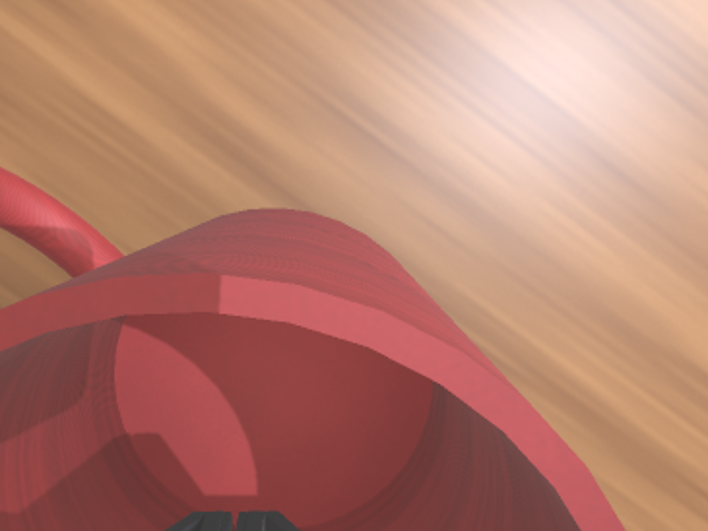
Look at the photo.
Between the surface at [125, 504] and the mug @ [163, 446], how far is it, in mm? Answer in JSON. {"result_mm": 19}
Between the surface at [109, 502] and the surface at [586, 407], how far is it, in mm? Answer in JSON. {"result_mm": 108}
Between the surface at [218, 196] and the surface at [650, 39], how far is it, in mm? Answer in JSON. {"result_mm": 97}
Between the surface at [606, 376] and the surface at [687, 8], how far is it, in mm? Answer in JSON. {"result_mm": 80}
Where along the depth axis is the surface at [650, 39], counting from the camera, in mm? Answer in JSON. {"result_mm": 147}
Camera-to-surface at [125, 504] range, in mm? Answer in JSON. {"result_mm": 131}
